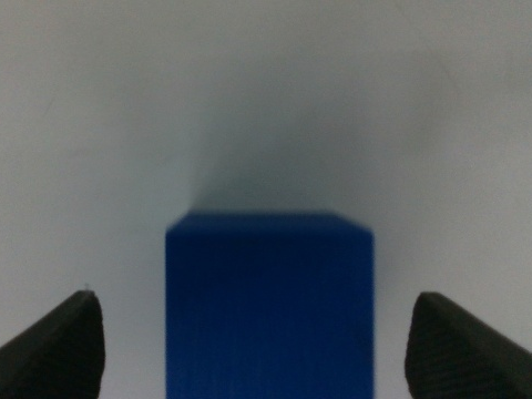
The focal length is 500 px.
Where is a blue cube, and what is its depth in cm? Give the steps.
Pixel: (268, 305)
Opposite edges: (165, 305), (374, 305)
Size in the image = 374 - 165 = 209 px
Actual size ≈ 4.8 cm
Distance = focal length × actual size / size in the image = 500 × 4.8 / 209 = 11.5 cm
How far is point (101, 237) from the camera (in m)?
0.17
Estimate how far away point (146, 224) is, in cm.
16.4
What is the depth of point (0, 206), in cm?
16.6
